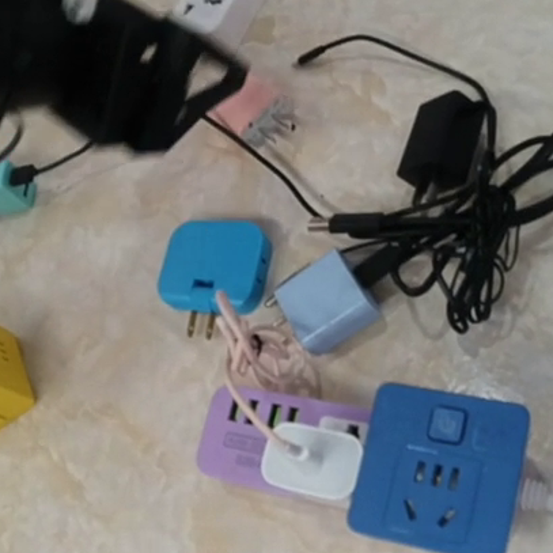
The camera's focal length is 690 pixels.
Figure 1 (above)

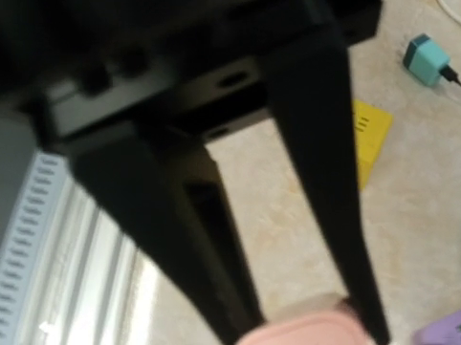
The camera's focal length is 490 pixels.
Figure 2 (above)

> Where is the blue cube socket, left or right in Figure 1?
right
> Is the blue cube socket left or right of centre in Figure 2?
right
